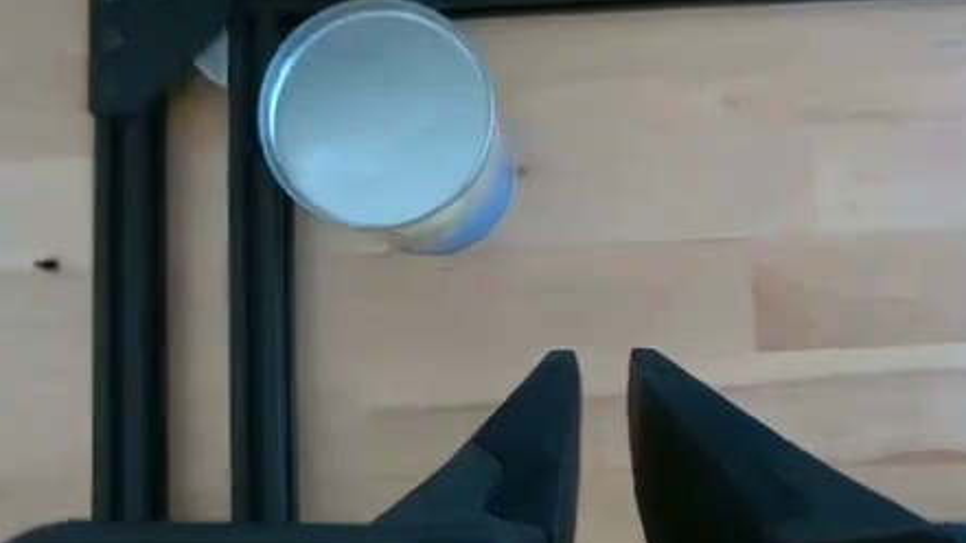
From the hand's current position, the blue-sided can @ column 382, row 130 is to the left.
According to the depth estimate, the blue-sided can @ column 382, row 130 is 20.6 cm from the camera.
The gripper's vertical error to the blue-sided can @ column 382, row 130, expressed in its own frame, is 2.0 cm up.
